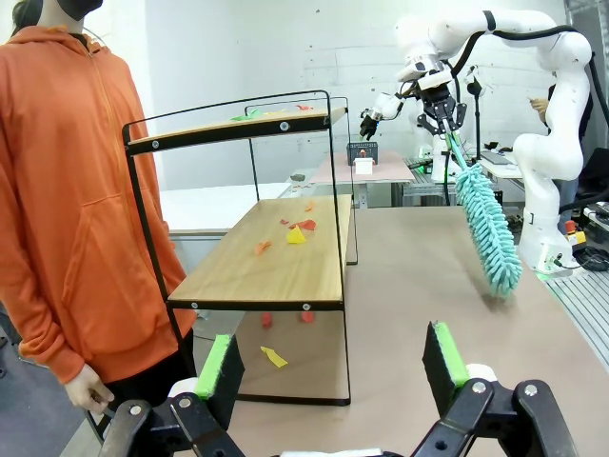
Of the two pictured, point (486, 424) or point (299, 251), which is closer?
point (486, 424)

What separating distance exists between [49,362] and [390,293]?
24.88 inches

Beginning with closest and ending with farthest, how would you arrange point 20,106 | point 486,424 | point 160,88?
point 486,424
point 20,106
point 160,88

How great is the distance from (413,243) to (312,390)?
514mm

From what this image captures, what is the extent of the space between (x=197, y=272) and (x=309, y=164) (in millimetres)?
3216

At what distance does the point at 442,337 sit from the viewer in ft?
0.392

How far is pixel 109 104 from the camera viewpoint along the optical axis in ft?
1.735

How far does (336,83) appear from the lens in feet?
10.847

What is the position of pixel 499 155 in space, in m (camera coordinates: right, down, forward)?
(1.409, -0.568, 2.201)

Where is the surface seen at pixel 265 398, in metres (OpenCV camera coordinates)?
(-0.052, 0.215, 0.414)

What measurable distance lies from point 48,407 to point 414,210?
1.968m

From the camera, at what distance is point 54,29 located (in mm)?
397

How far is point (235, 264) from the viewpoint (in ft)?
1.426

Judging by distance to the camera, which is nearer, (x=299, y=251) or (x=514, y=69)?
(x=299, y=251)

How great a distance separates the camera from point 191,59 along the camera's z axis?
2.206 m

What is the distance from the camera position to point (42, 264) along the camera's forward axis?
0.447m

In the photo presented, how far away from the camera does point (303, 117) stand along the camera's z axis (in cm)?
27.3

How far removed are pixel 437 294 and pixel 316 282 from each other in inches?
13.19

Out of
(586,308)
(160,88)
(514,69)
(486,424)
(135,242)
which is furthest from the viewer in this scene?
(514,69)

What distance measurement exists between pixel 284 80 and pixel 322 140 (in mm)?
760

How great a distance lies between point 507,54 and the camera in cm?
287.8

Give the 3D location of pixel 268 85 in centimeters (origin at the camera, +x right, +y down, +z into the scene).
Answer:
(-38.7, -155.9, 339.1)
